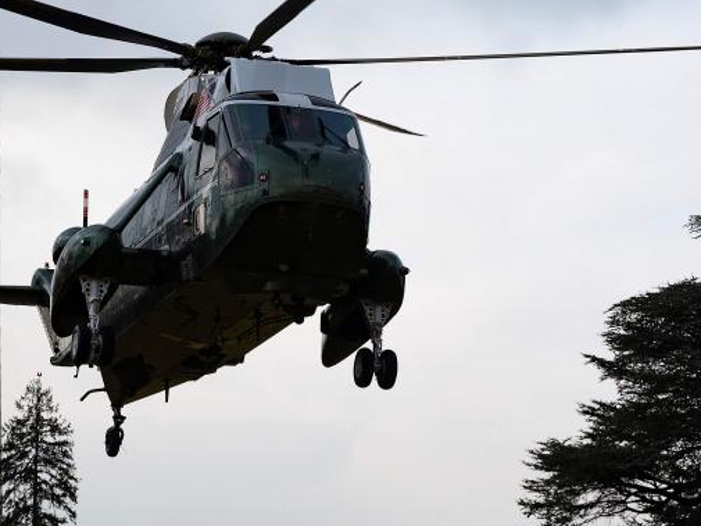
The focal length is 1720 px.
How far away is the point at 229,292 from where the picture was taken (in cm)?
1898

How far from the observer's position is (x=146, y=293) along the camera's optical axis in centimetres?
2073

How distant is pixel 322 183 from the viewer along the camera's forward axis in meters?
17.8

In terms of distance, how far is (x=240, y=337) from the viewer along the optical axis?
2088cm

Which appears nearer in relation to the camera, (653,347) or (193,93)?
(193,93)

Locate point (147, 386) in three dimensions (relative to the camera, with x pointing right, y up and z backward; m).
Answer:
(-2.79, -1.70, -23.49)

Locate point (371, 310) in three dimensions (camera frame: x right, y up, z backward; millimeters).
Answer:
(242, -553, -20184)

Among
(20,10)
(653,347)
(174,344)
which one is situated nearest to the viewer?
(20,10)

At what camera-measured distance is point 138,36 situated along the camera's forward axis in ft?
64.3

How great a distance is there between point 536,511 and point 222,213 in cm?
2918

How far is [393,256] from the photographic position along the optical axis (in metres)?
20.4

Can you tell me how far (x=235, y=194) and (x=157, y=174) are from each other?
3006 mm

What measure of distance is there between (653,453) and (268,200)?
28.1 metres

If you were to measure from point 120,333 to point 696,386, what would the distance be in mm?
25581

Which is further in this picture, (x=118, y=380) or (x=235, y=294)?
(x=118, y=380)

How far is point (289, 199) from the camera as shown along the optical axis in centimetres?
1766

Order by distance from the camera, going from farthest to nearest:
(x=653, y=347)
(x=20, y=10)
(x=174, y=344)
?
(x=653, y=347) > (x=174, y=344) > (x=20, y=10)

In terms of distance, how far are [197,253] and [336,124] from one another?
2.15 metres

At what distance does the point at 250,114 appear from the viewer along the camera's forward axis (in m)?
18.3

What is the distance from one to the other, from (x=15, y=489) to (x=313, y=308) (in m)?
52.3

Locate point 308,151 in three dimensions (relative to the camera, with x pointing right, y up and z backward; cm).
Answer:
(-43, 115, -1789)

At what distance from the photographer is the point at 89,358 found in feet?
67.2

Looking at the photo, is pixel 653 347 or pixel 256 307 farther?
pixel 653 347
